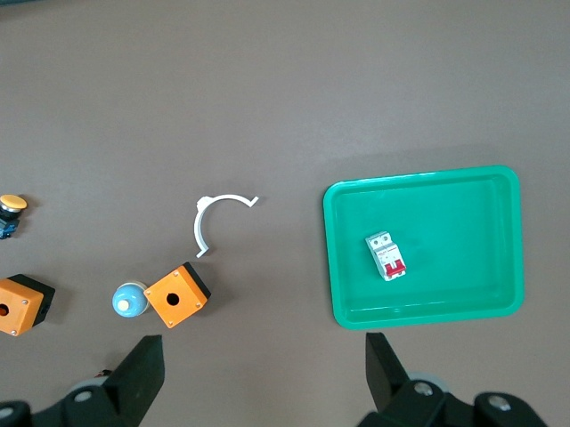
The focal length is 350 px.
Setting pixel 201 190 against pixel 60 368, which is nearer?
pixel 201 190

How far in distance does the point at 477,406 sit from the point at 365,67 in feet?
1.92

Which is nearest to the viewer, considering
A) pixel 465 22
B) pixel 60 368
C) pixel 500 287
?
pixel 465 22

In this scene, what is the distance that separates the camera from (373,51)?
1.917 ft

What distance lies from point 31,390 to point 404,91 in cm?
89.5

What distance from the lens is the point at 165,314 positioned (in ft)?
1.89

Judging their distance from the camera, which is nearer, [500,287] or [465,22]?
[465,22]

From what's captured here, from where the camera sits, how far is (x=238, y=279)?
24.89 inches

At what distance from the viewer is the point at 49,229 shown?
0.63m

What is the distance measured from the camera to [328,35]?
58.4cm

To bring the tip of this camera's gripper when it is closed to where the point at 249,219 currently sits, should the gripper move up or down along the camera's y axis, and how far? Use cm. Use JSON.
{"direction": "up", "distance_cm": 5.2}

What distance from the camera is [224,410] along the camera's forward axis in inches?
25.90

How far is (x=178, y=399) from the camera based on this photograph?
65.9 centimetres

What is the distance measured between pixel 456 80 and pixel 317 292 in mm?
442

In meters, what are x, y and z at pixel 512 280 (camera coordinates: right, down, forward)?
(0.393, 0.115, 0.595)

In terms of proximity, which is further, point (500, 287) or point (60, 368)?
point (60, 368)

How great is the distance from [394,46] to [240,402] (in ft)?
2.31

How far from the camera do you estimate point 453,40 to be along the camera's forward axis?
1.898 ft

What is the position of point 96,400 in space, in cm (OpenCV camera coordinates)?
(-5.7, 5.5, 10.1)

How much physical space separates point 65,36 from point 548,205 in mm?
898

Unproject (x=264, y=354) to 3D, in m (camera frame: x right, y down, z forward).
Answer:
(-0.043, 0.262, 0.645)

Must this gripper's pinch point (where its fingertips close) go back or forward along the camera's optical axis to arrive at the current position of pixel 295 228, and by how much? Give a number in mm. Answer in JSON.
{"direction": "forward", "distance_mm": 456}

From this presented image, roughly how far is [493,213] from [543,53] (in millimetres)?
279

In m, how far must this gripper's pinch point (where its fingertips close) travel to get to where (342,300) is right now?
0.47

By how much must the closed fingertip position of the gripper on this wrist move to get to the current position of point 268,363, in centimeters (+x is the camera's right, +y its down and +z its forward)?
(-2.4, 22.0, 48.2)

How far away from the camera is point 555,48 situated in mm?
575

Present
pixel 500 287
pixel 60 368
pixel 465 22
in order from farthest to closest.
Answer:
pixel 60 368 > pixel 500 287 > pixel 465 22
